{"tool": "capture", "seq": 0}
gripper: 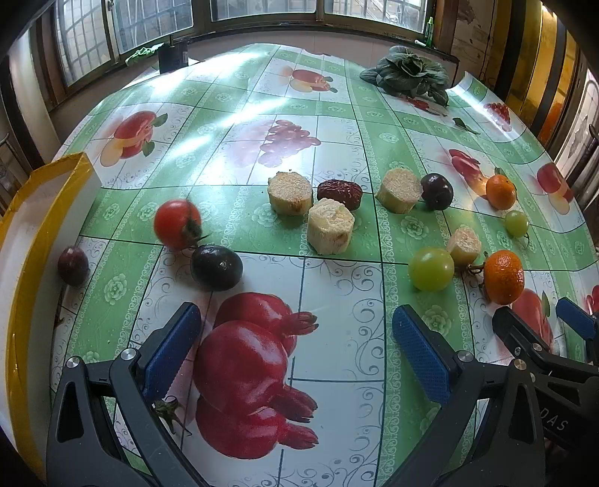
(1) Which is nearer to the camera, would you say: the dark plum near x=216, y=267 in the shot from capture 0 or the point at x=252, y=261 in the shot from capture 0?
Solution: The dark plum near x=216, y=267 in the shot from capture 0
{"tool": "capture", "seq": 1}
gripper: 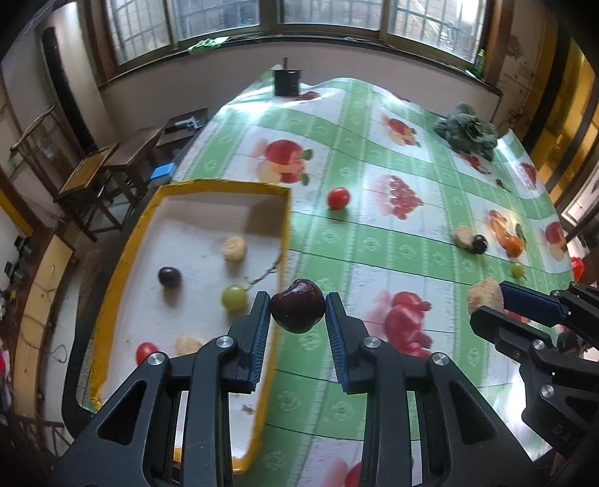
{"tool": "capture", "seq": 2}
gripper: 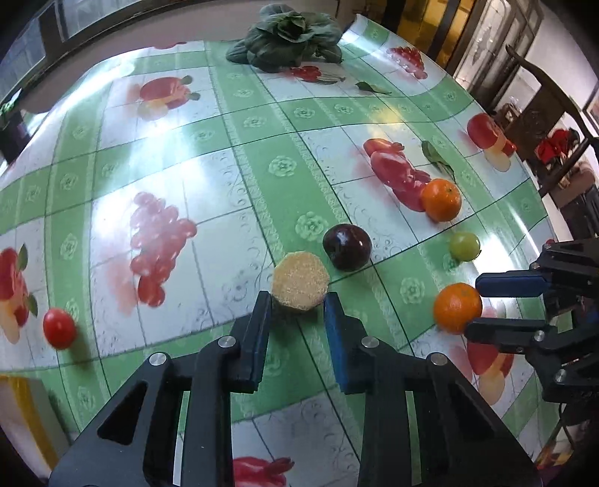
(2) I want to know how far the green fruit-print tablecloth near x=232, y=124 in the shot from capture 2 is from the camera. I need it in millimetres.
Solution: 194 mm
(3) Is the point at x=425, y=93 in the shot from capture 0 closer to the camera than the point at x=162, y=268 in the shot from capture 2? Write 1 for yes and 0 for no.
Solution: 0
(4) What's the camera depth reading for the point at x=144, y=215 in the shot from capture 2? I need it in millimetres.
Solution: 146 mm
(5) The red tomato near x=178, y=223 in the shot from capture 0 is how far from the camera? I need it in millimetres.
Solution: 121 mm
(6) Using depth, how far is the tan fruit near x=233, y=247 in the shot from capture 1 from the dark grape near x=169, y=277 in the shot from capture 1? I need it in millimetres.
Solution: 79 mm
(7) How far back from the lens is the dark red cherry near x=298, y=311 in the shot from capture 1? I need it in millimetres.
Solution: 109 mm
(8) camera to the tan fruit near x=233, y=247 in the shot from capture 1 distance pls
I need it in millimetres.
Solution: 245 mm
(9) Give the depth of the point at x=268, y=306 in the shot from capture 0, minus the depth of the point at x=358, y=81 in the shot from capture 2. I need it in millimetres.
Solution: -152 mm
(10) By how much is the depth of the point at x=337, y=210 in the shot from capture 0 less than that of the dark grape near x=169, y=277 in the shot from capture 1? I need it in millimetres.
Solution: 93 mm
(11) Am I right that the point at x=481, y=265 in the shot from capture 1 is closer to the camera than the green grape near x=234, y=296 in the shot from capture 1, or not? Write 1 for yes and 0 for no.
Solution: 0
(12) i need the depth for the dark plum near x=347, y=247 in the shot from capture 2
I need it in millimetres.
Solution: 130 mm
